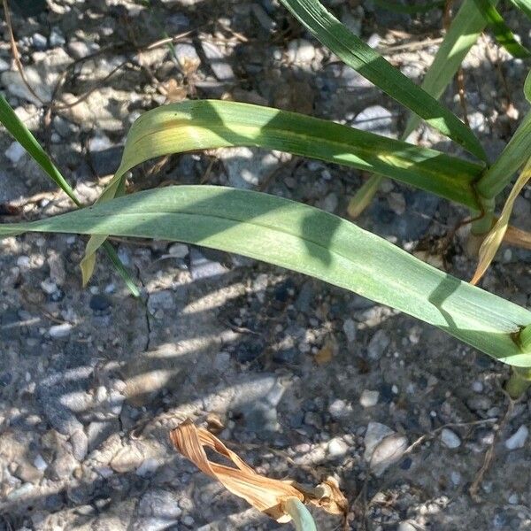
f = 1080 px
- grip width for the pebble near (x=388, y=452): 0.009 meters.
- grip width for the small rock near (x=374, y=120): 0.013 meters.
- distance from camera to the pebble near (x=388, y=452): 0.375 meters.
